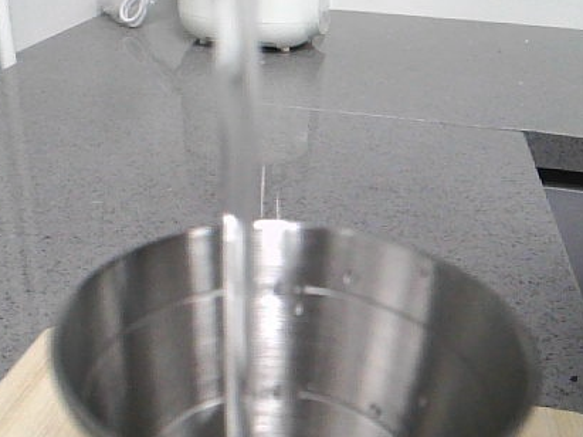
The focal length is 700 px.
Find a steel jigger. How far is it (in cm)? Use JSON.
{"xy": [294, 373], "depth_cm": 14.5}
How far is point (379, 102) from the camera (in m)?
0.811
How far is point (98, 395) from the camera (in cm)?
11.2
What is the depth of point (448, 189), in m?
0.602
